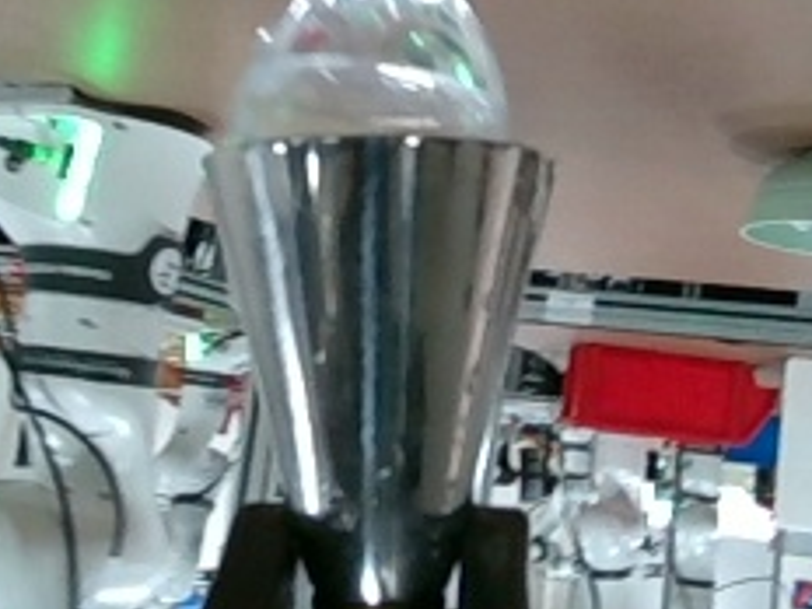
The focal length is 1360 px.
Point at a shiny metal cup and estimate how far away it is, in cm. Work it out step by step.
Location: (376, 250)
Edges: (378, 138), (378, 603)
Apparent span = 603 - 138 = 465 px
Physical span ≈ 4.9 cm
Depth = focal length × physical span / apparent span = 1360 × 4.9 / 465 = 14.3 cm
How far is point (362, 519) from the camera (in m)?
0.143
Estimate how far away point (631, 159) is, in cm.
102.2
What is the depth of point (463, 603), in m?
0.137
